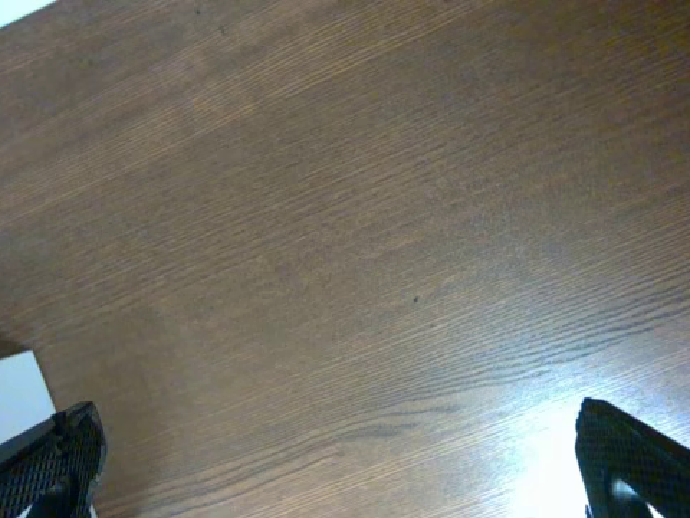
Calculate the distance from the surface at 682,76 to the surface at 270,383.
39.0 centimetres.
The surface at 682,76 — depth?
35.7 centimetres.
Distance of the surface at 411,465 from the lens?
36.4 centimetres.
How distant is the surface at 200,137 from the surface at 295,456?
26.3 centimetres.
